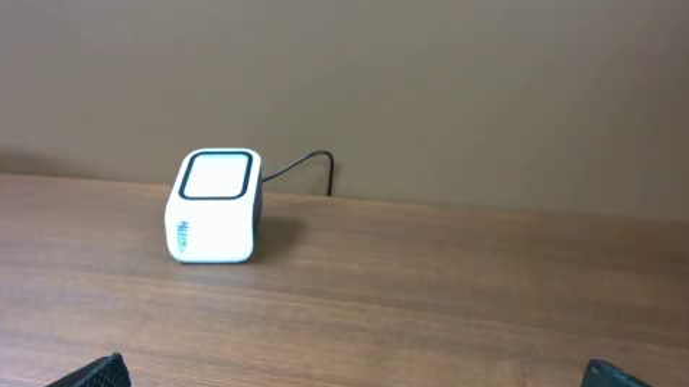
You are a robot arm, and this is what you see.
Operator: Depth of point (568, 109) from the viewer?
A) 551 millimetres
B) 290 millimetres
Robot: A) 551 millimetres
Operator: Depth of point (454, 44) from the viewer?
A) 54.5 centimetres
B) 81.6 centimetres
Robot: A) 54.5 centimetres
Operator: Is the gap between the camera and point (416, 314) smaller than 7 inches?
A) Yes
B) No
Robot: B) No
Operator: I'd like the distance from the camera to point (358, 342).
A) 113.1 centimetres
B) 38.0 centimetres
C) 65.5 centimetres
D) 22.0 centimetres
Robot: B) 38.0 centimetres
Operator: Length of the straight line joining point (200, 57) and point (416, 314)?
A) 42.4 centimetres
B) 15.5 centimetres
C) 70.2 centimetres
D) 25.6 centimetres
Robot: A) 42.4 centimetres
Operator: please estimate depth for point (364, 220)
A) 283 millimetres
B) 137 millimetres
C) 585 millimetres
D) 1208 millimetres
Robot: C) 585 millimetres
